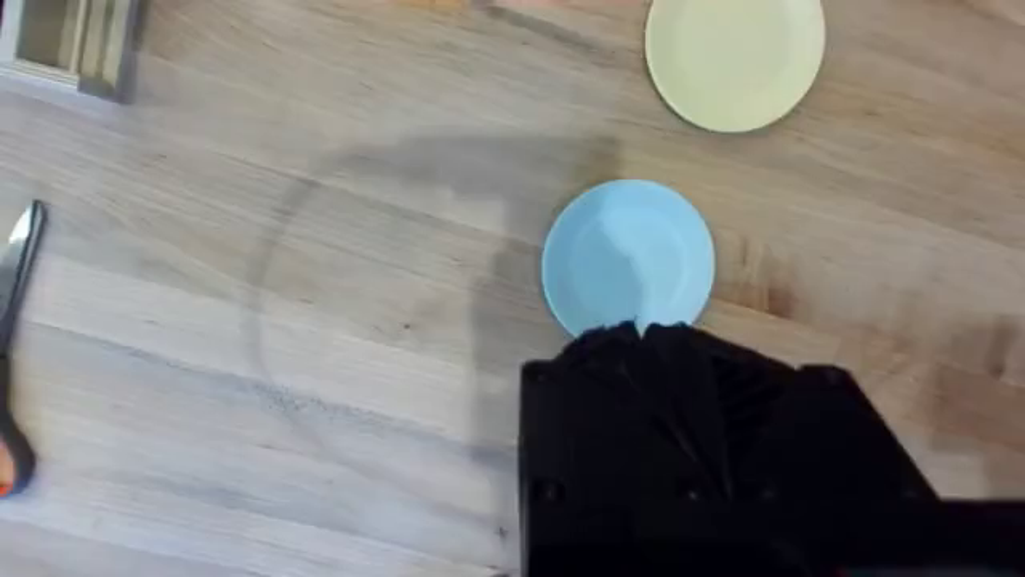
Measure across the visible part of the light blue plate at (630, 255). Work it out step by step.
True size ≈ 11.6 cm
Opposite edges: (540, 263), (714, 246)
Size in the image = √((714 - 540)² + (263 - 246)²) = 175 px
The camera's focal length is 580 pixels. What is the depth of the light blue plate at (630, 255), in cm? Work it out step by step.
Distance = focal length · true size / size in the image = 580 · 11.6 / 175 = 38.4 cm
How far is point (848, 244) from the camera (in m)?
0.399
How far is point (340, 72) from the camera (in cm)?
37.0
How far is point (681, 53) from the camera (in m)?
0.372
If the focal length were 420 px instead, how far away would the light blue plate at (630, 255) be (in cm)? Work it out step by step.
Distance = focal length · true size / size in the image = 420 · 11.6 / 175 = 27.8 cm
